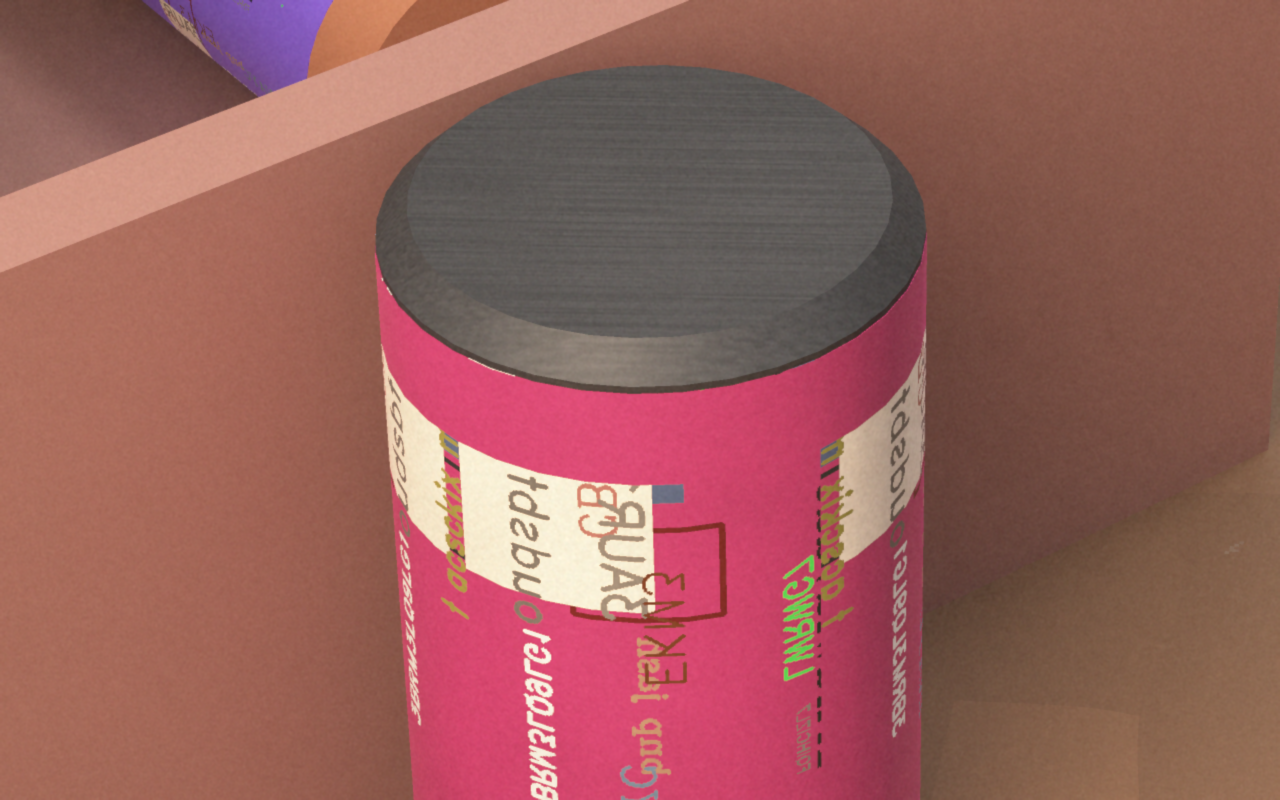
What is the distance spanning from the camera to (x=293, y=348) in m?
0.598

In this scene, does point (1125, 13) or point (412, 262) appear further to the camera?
point (1125, 13)

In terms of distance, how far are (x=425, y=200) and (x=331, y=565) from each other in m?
0.069

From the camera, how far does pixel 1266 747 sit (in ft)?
2.206

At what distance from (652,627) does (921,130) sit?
0.109 m

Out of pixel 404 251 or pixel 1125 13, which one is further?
pixel 1125 13

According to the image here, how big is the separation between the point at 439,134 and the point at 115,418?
0.176 ft

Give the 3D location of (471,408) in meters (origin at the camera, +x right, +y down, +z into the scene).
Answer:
(-0.020, 0.001, 0.557)

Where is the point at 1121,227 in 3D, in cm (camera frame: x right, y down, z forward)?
(6.9, -2.5, 68.2)

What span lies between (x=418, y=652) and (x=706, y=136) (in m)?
0.074

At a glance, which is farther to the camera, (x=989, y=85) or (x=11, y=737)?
(x=989, y=85)

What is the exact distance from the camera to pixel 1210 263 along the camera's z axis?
0.698 m

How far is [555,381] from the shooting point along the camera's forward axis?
0.548 meters

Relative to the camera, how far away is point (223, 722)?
2.044ft

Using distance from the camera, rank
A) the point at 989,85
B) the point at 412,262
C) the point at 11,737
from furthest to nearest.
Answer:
1. the point at 989,85
2. the point at 11,737
3. the point at 412,262

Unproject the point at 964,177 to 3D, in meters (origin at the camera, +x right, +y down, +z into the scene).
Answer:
(0.045, -0.031, 0.657)

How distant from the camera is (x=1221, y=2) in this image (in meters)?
0.671

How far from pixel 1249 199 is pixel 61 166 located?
0.687 ft

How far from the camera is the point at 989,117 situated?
2.144 ft

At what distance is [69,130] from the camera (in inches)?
31.59

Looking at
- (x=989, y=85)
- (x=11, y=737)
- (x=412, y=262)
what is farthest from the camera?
(x=989, y=85)

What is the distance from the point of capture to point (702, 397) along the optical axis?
0.547 meters

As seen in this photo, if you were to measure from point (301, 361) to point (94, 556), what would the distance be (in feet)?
0.116
